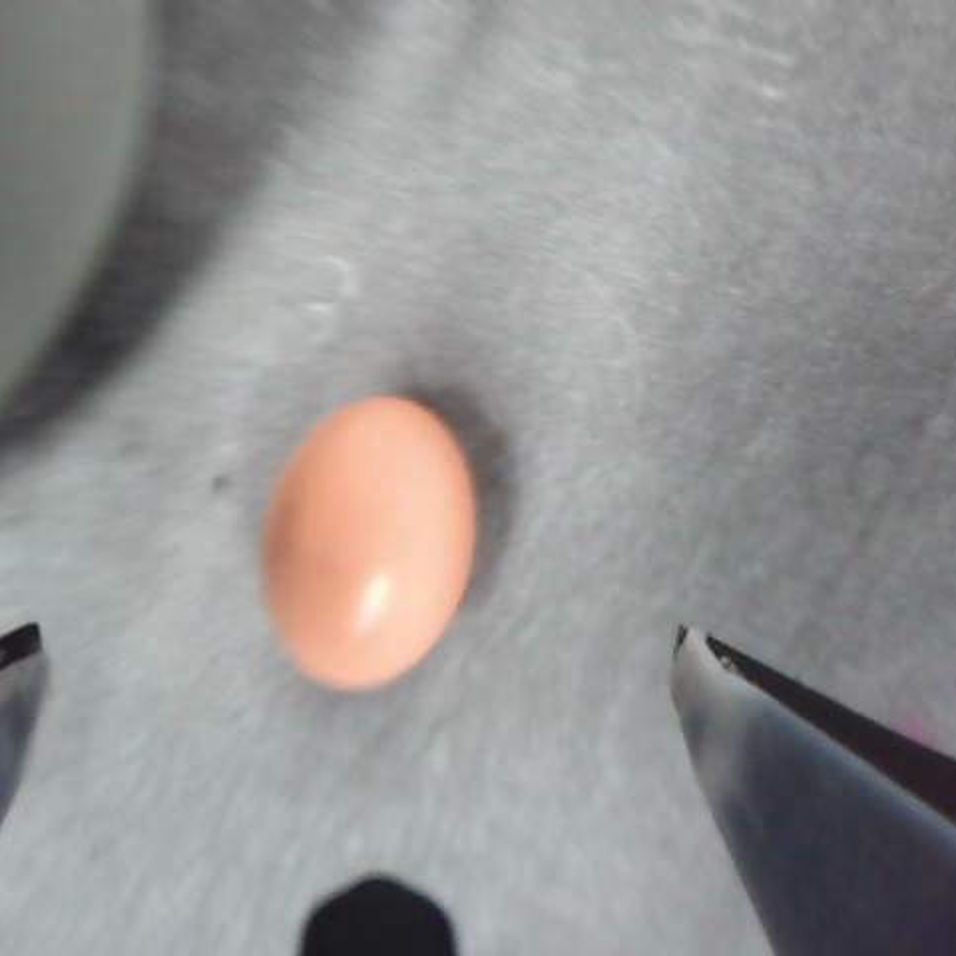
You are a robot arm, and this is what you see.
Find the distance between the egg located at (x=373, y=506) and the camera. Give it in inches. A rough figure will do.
approx. 7 in
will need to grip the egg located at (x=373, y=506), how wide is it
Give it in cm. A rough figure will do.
approx. 4 cm
